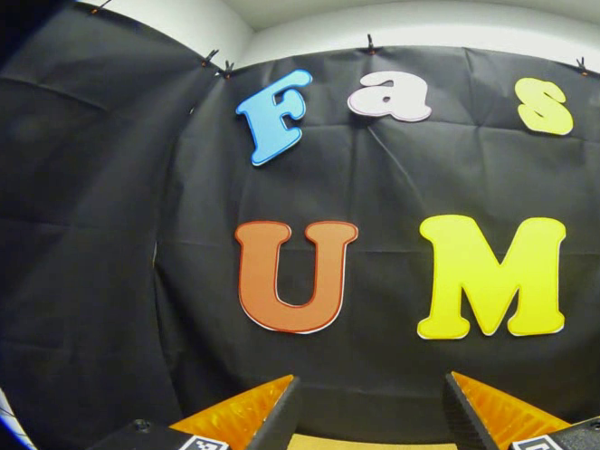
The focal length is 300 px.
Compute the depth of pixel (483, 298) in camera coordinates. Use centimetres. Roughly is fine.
46 centimetres
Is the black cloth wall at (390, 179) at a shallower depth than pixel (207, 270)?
yes
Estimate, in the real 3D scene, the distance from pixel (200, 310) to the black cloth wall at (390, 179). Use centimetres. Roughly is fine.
56 centimetres
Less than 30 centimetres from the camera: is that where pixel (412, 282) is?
no
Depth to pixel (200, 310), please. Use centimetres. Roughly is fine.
66 centimetres
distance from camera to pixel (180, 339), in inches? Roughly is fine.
26 inches
